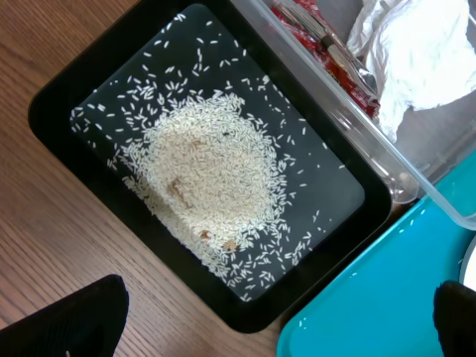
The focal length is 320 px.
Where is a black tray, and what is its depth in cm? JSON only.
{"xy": [88, 72], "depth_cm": 27.1}
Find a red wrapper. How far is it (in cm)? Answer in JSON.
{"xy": [368, 104], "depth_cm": 27.3}
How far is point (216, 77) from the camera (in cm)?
29.7
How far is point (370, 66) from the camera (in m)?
0.27
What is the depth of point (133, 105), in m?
0.29
